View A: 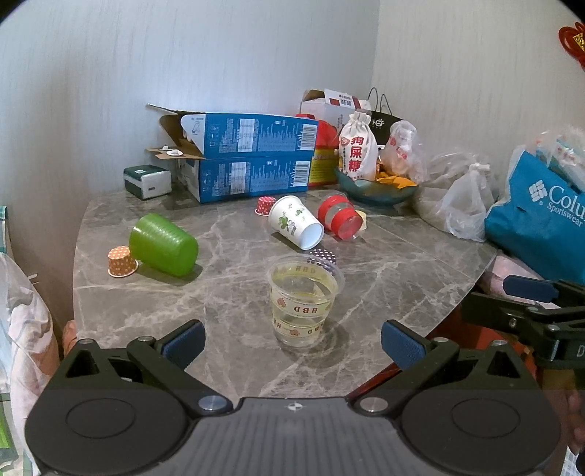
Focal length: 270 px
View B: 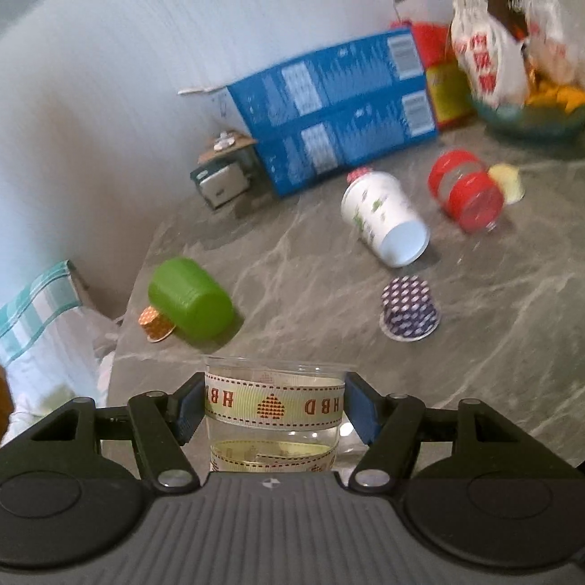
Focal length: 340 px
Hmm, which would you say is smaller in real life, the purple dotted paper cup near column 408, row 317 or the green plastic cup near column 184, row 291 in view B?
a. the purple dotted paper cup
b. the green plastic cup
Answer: a
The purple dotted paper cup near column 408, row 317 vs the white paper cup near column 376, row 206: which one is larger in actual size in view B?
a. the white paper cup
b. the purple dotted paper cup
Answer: a
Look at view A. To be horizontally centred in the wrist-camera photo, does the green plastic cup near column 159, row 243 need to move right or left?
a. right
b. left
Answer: a
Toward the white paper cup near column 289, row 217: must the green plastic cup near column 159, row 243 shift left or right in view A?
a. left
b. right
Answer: b
